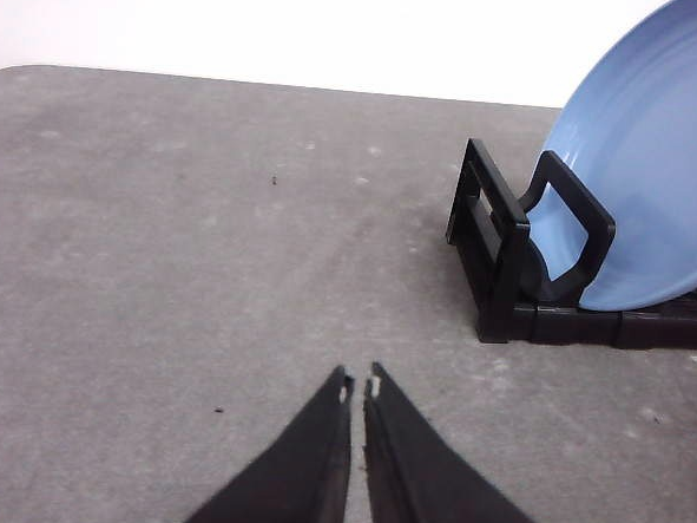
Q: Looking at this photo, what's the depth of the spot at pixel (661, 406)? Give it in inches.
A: About 11.1 inches.
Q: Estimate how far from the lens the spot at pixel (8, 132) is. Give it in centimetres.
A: 49.9 centimetres or so.
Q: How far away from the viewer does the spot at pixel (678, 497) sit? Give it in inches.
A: Estimated at 9.3 inches.
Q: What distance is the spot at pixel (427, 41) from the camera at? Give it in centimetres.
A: About 66.9 centimetres from the camera.
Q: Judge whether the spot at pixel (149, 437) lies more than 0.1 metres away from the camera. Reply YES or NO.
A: YES
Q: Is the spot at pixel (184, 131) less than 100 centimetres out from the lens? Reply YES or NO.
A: YES
